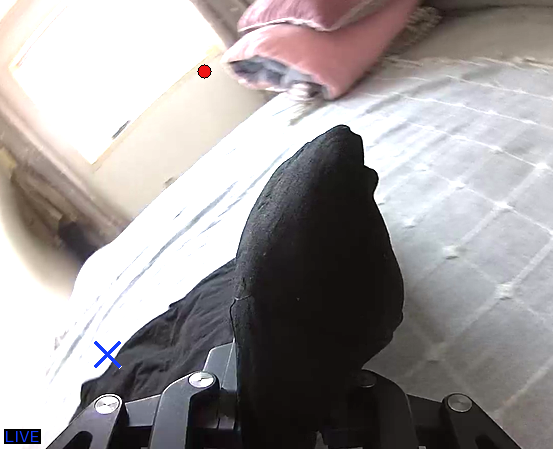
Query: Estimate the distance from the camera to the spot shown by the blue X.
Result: The depth is 599 millimeters.
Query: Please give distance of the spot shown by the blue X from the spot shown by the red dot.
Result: Somewhere around 2327 millimeters.
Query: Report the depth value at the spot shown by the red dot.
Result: About 2323 millimeters from the camera.
